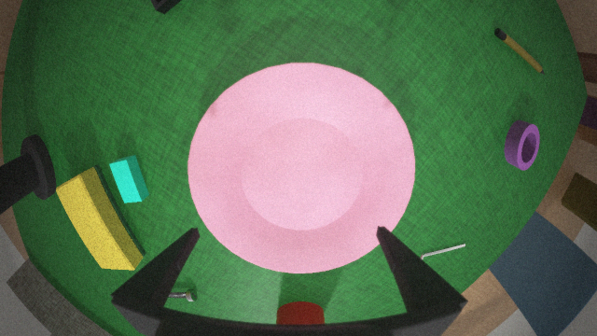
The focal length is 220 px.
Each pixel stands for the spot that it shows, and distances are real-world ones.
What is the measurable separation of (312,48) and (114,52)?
0.536 feet

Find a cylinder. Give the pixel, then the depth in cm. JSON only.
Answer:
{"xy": [300, 314], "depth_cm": 20.2}

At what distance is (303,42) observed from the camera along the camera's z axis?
12.8 centimetres

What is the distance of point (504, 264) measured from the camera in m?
0.57

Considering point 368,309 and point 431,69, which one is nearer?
point 431,69

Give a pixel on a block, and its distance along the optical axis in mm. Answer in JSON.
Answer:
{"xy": [129, 179], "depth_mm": 148}

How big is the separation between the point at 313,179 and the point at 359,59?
0.09 m

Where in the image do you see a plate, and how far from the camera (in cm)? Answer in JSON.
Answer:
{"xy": [300, 167], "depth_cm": 15.5}

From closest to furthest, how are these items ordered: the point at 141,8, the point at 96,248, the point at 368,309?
1. the point at 141,8
2. the point at 96,248
3. the point at 368,309

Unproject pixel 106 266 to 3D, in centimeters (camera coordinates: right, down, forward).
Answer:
(-22.2, 11.4, 16.9)

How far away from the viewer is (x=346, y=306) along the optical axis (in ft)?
0.74

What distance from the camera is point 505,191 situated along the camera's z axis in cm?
17.3

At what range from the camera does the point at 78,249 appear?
8.09 inches

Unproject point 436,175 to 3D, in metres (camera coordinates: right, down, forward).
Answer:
(0.117, 0.006, 0.163)

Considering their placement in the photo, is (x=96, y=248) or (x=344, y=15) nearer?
(x=344, y=15)

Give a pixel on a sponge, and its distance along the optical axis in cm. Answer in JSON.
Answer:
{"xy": [100, 220], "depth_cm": 14.5}

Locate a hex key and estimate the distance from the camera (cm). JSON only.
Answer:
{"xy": [441, 250], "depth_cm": 19.4}

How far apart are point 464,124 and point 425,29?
84 millimetres

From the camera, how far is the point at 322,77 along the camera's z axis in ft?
0.39

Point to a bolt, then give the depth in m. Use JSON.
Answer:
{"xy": [188, 295], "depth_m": 0.201}

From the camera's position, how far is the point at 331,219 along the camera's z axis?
172 mm

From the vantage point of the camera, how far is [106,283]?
230 mm

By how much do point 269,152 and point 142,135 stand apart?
0.11 m
